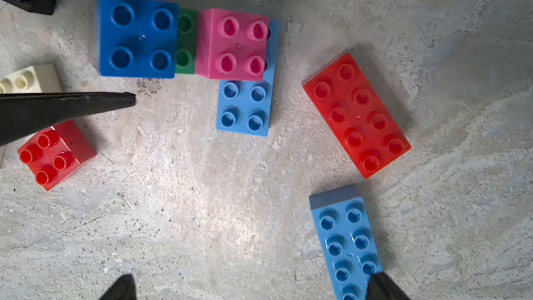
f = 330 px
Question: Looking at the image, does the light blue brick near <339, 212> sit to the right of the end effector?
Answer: yep

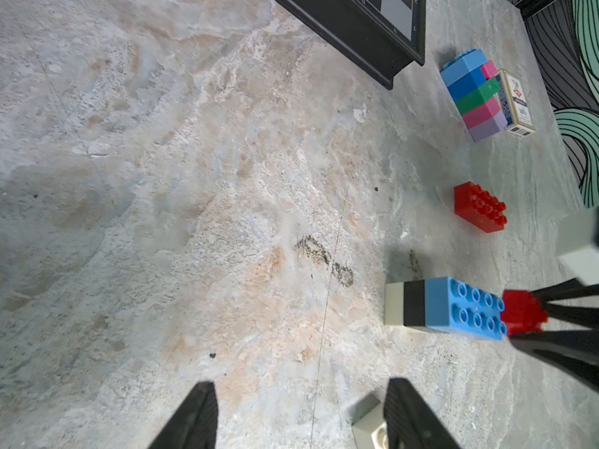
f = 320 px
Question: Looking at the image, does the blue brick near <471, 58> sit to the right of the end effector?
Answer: yep

